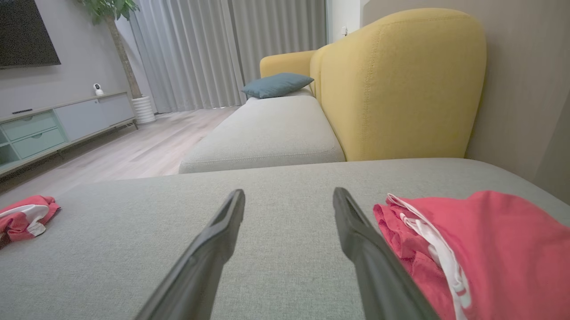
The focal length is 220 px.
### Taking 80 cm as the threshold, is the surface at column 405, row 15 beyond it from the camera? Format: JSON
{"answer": false}

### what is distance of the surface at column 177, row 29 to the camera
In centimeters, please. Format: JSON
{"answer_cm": 330.8}

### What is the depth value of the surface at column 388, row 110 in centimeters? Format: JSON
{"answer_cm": 54.9}

